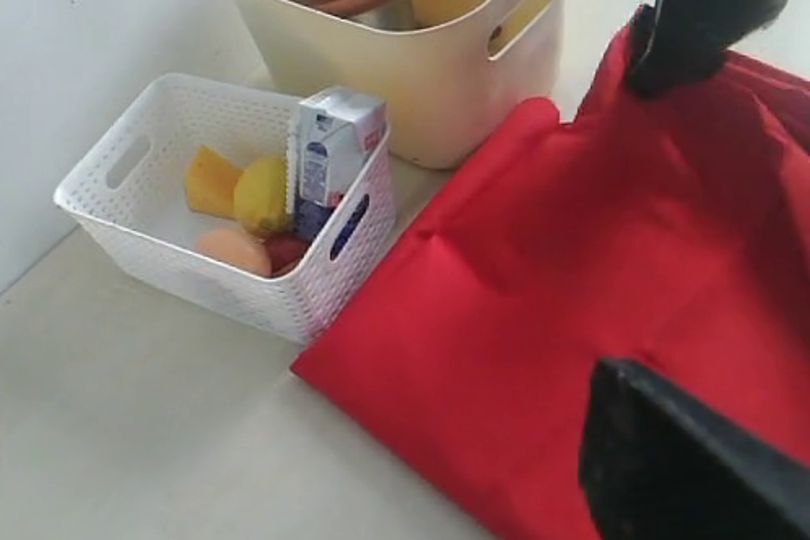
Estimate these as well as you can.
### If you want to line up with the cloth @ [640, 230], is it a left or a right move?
Right.

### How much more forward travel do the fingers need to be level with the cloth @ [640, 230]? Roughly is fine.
37 cm.

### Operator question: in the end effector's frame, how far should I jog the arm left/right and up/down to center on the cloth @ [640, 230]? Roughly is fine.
Right: 22 cm; down: 12 cm.

